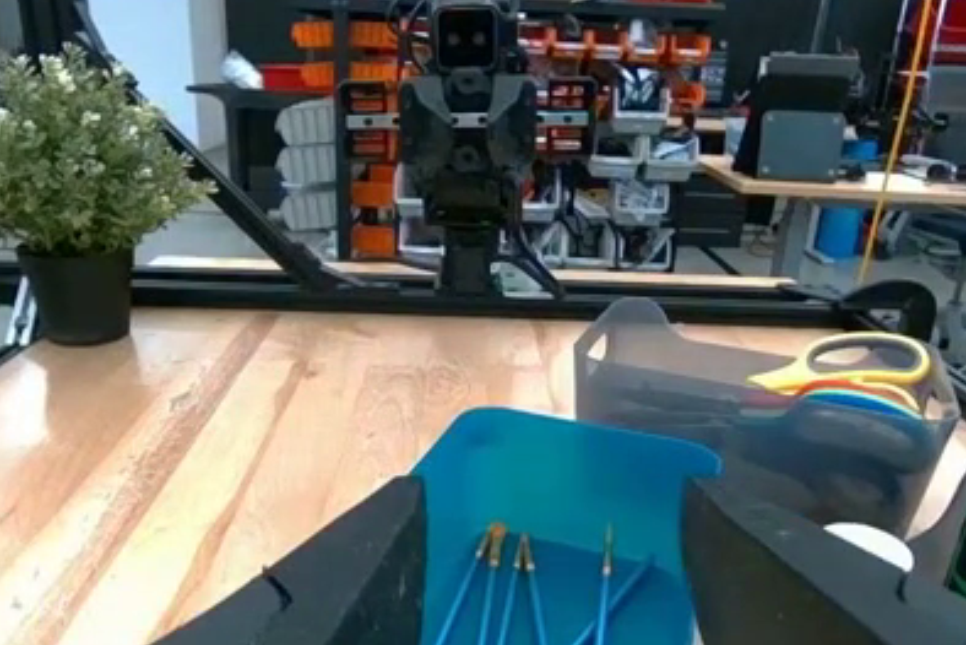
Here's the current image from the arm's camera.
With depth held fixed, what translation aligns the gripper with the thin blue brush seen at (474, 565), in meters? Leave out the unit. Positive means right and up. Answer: (-0.011, -0.175)
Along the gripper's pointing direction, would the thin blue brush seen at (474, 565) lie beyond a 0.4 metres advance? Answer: nope
